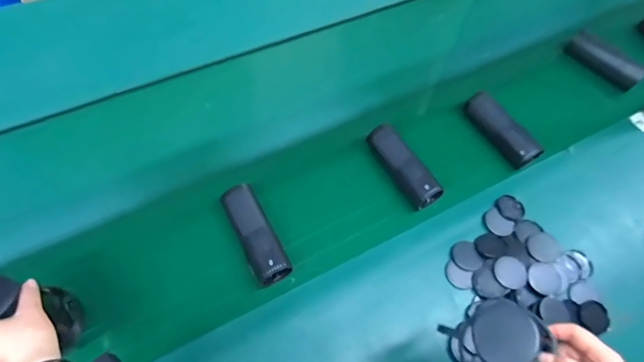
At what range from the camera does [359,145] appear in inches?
29.87

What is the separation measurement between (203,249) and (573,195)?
66.4 cm

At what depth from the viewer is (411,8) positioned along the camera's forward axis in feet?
4.748

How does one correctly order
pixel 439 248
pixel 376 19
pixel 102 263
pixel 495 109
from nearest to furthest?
1. pixel 102 263
2. pixel 439 248
3. pixel 495 109
4. pixel 376 19

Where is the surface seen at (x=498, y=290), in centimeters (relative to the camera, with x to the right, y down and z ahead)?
(27.7, 17.2, 62.9)

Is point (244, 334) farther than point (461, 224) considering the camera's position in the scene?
No

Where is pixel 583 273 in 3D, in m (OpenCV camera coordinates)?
(0.428, 0.152, 0.654)

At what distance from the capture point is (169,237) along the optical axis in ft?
2.079

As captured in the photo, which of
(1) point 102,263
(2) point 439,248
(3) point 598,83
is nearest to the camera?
(1) point 102,263

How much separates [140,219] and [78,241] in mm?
87

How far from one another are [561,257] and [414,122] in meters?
0.907

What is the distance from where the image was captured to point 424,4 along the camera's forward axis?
4.680 ft

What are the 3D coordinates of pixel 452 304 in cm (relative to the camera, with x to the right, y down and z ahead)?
(20.9, 19.8, 64.1)

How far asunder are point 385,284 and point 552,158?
1.366ft

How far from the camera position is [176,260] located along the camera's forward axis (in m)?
0.633

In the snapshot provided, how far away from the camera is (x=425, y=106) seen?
148.7cm

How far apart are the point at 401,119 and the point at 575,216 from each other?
2.837 feet

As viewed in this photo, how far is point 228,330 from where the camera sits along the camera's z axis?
24.36 inches

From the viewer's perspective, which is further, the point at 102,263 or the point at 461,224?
the point at 461,224

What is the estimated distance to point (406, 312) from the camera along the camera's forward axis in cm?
65.2

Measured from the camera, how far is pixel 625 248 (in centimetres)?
70.1

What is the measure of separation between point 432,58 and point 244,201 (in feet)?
3.743
